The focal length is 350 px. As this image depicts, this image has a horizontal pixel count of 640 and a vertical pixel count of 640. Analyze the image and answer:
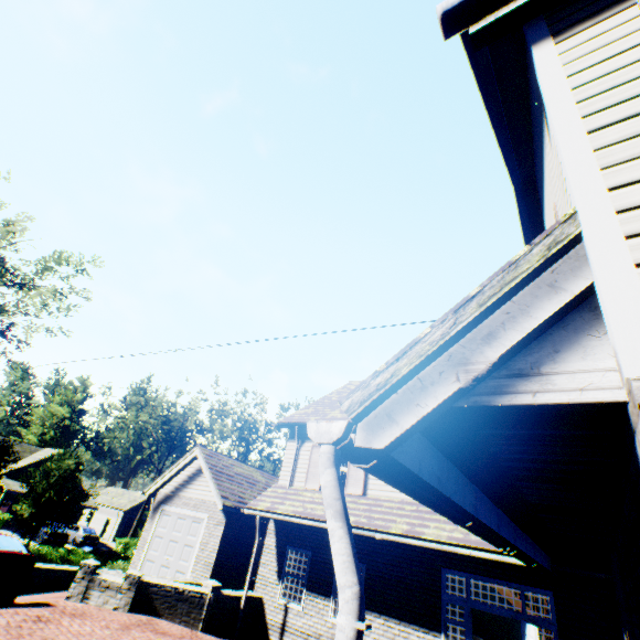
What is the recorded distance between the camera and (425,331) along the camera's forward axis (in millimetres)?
1934

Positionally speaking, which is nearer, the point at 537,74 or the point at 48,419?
the point at 537,74

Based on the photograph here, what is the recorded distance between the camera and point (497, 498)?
11.5ft

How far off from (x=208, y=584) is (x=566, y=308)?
40.9 feet

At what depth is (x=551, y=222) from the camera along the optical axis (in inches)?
201

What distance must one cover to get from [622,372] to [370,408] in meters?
1.07

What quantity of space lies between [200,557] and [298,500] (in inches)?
213

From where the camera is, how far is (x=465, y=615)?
867 cm

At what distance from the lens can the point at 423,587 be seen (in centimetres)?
944

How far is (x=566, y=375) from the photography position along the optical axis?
5.34ft

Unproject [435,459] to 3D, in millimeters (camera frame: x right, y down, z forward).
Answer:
(799, 977, 2445)

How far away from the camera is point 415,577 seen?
31.7 feet

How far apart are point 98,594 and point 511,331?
1297cm

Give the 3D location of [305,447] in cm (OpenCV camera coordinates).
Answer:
(-61, 515, 1399)

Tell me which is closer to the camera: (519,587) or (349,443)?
(349,443)

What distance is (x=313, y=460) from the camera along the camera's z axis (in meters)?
13.3

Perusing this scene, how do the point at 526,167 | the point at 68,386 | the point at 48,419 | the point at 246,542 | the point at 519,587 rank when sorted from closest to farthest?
1. the point at 526,167
2. the point at 519,587
3. the point at 246,542
4. the point at 48,419
5. the point at 68,386

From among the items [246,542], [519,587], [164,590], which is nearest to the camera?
[519,587]

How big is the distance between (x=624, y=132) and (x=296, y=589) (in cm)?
1402

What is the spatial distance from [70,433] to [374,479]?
248ft

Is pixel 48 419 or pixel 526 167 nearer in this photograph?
pixel 526 167

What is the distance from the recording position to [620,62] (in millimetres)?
2253

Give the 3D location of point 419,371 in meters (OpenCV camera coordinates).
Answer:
(0.53, 0.28, 1.90)
